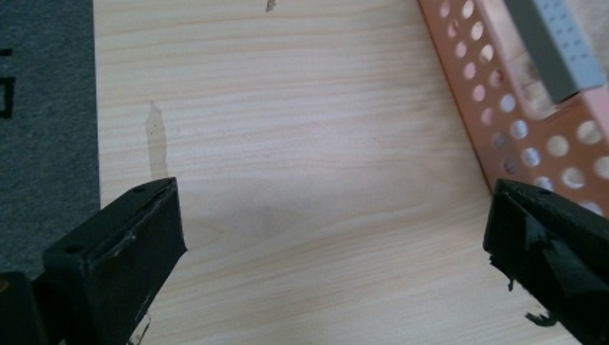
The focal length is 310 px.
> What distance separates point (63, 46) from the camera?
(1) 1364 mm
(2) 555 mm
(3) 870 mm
3
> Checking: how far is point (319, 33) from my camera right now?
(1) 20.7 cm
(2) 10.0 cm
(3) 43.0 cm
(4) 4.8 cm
1
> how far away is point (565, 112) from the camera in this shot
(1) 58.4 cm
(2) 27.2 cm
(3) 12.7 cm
3
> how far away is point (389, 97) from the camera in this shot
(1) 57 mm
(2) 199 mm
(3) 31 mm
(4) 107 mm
2
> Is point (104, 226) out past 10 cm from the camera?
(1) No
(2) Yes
1
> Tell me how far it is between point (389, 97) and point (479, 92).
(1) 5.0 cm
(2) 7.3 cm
1
